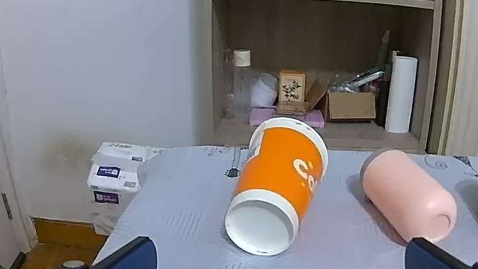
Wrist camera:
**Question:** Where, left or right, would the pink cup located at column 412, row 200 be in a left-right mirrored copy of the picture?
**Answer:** left

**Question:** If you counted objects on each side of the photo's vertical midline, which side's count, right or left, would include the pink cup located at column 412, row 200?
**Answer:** right

